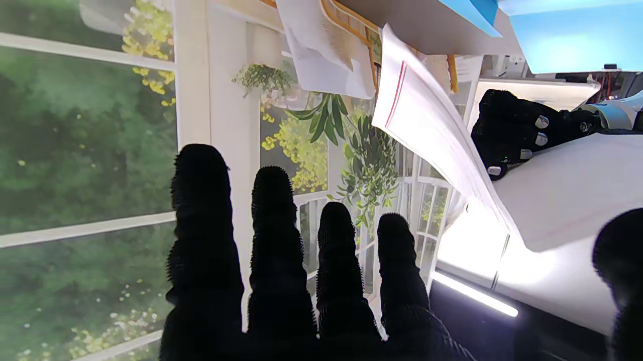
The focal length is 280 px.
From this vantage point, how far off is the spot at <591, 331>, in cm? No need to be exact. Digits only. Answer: 199
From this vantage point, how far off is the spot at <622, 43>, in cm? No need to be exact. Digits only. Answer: 27
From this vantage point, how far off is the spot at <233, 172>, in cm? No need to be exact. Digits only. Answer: 47
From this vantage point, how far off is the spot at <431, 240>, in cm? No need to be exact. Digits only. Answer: 107
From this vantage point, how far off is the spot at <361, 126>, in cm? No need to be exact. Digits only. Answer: 72
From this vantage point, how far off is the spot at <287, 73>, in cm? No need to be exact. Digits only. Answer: 54
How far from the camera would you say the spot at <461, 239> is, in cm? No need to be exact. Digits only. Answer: 244
